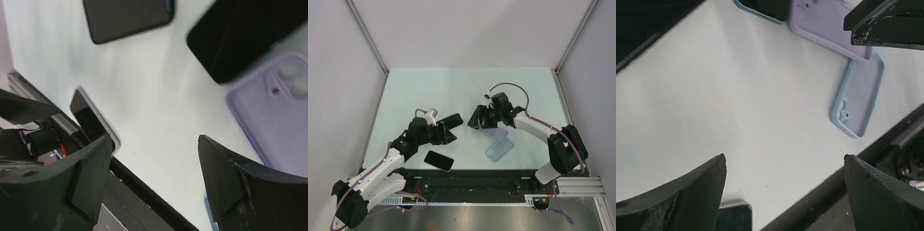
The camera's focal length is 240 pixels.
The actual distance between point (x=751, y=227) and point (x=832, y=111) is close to 19.0 cm.
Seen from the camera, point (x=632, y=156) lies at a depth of 20.7 cm.
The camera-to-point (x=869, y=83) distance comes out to 39.7 cm.
